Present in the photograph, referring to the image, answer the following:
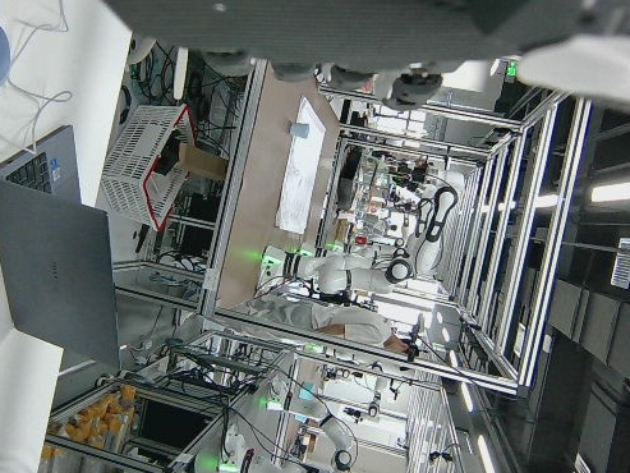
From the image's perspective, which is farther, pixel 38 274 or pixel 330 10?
pixel 38 274

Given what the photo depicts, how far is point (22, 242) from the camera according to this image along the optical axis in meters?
0.90

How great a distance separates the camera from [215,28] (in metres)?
0.10

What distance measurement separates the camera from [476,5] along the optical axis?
0.09 metres

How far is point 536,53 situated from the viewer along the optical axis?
9.4cm

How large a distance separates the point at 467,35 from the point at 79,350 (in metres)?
0.97

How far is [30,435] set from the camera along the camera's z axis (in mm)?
1057

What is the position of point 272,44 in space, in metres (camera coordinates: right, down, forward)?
(-0.007, -0.034, 0.102)

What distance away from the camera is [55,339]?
0.96m

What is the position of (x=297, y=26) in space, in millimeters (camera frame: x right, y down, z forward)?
(-3, -35, 96)

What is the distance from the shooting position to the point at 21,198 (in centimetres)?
86.9

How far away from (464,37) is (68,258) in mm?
889

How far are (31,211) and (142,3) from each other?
2.875 ft

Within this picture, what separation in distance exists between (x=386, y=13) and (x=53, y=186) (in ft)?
3.23

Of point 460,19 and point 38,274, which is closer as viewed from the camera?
point 460,19

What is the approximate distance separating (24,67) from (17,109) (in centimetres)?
6.5

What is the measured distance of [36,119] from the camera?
91.8cm

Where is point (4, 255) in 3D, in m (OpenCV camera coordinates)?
(-0.490, 0.029, 0.919)

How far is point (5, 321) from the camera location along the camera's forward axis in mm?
958

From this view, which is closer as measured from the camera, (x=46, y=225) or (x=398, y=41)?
(x=398, y=41)

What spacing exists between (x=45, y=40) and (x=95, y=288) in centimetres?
39.4
